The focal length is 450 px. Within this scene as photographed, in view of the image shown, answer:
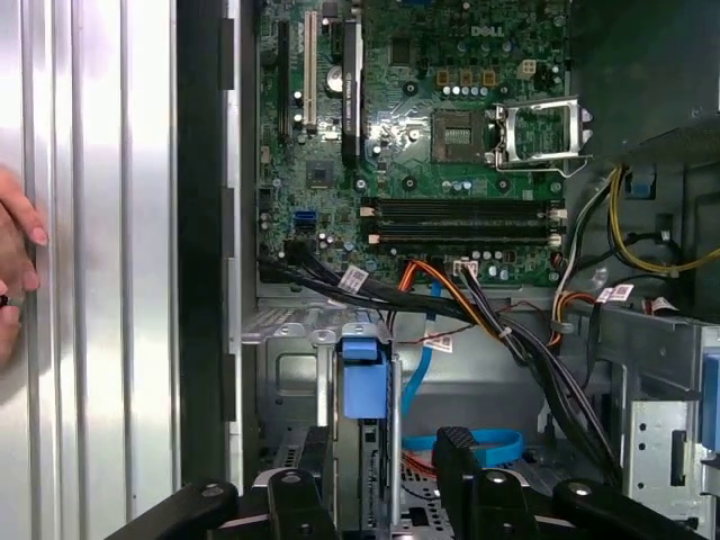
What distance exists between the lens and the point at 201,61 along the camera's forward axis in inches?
7.66

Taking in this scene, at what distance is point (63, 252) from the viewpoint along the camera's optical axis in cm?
36.9

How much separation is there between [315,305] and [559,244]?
200 millimetres

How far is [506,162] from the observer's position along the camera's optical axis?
1.149 feet

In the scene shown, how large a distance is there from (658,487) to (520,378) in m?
0.161

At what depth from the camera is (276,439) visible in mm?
371

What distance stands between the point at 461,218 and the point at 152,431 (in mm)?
312

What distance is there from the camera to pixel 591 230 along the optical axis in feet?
1.202

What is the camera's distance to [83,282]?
371 millimetres

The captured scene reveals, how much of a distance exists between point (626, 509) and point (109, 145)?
409 mm

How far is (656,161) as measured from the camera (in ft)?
1.085

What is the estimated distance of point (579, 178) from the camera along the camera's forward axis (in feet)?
1.202

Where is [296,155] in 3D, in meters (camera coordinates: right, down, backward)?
(-0.048, -0.094, -0.351)

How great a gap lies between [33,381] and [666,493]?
1.492ft

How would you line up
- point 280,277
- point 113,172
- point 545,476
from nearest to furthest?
point 280,277
point 545,476
point 113,172

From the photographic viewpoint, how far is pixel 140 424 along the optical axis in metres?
0.376

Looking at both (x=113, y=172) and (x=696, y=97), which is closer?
(x=696, y=97)

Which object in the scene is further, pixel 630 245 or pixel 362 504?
pixel 630 245

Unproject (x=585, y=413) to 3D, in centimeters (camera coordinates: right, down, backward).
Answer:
(14.0, 8.5, -27.2)

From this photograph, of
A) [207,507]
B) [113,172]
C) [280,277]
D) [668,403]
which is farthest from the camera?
[113,172]

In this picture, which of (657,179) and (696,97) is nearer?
(696,97)

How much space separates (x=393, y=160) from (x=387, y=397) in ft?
0.663

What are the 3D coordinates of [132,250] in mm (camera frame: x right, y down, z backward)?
(-188, -21, -370)
